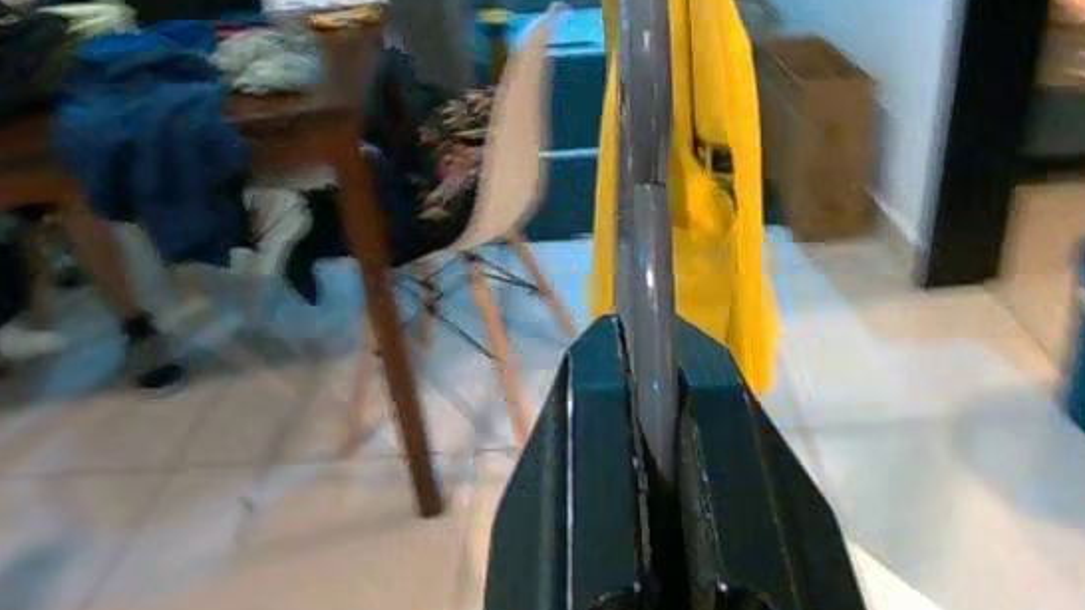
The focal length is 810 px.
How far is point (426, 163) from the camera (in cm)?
112.4
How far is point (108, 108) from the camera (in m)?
0.910
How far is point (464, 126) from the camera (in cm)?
112.6
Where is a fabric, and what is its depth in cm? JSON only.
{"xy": [148, 142], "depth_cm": 88.6}
